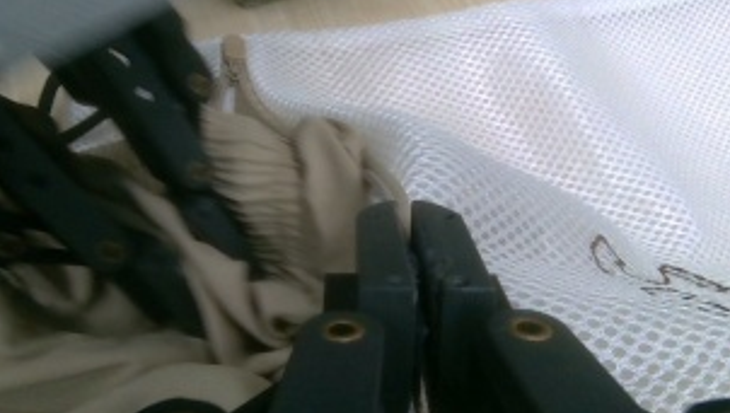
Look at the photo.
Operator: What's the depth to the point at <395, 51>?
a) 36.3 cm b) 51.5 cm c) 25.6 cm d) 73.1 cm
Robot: c) 25.6 cm
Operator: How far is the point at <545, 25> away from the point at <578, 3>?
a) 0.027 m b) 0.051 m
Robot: a) 0.027 m
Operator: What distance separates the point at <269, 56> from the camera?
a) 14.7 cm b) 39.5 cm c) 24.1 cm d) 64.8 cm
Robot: c) 24.1 cm
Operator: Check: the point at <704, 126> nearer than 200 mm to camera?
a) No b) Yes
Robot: a) No
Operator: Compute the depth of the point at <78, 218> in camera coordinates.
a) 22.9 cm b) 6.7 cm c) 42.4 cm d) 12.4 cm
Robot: d) 12.4 cm
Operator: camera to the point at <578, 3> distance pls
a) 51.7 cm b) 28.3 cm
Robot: b) 28.3 cm
